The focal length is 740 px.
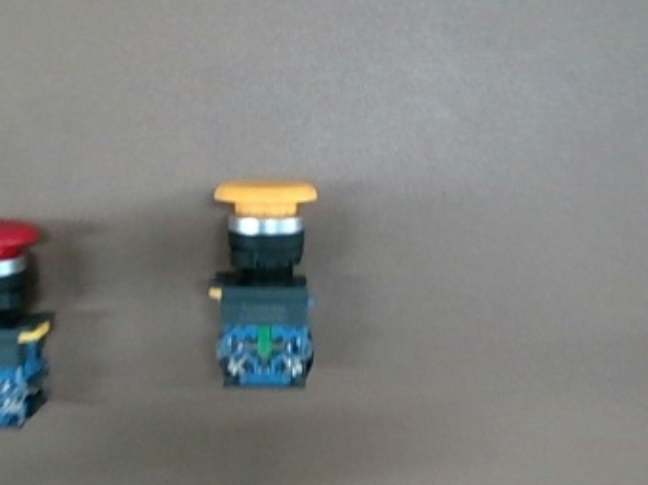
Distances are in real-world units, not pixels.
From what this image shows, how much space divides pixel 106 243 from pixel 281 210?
7.8cm

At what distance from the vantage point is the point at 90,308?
0.309 metres

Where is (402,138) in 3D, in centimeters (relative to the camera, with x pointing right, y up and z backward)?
(3.2, 4.2, -30.6)

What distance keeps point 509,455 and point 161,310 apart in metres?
0.164

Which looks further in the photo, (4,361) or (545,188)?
(545,188)

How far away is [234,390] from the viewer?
0.314 metres

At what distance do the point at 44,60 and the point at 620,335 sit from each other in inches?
10.39

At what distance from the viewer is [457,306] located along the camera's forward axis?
313 millimetres

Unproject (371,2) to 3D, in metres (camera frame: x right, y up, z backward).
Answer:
(0.019, 0.094, -0.300)

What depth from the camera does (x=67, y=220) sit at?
305 millimetres

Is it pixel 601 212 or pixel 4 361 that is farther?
pixel 601 212

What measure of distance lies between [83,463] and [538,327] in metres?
0.205

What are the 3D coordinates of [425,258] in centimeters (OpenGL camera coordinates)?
(4.2, -0.7, -31.1)

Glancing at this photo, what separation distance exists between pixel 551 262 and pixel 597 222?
0.083ft

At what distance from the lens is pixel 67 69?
0.299 metres

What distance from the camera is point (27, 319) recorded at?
0.298 metres

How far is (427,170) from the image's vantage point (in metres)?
0.307

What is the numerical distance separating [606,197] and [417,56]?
98 millimetres

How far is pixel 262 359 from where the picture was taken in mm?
285

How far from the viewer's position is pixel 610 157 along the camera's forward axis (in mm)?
309

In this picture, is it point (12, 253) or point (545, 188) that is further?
point (545, 188)
